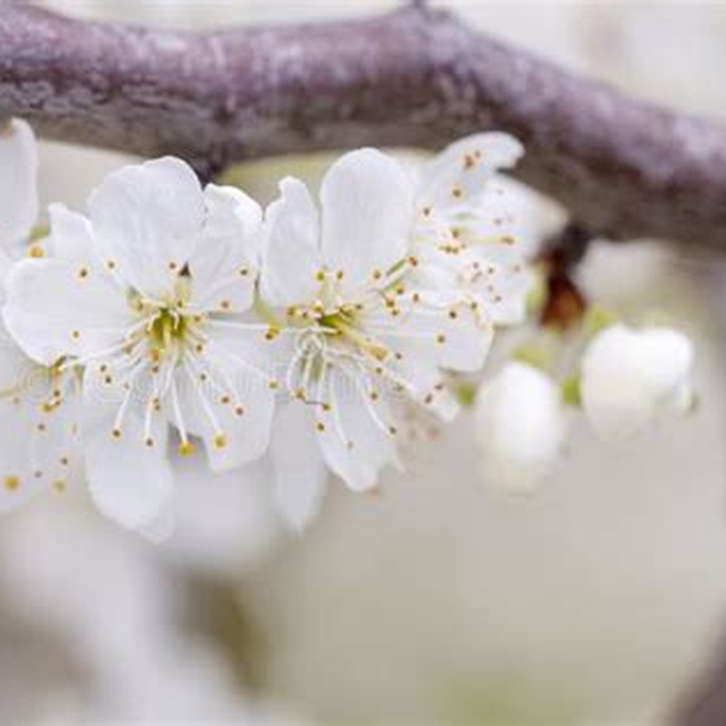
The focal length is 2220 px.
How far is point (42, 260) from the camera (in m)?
0.151
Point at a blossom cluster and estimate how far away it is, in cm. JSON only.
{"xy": [184, 315], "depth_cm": 15.7}
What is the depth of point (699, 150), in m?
0.183
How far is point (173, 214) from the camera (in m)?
0.151
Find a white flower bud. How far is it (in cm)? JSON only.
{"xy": [518, 426], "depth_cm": 17.5}
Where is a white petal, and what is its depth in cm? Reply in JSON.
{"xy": [1, 428], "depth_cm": 16.6}
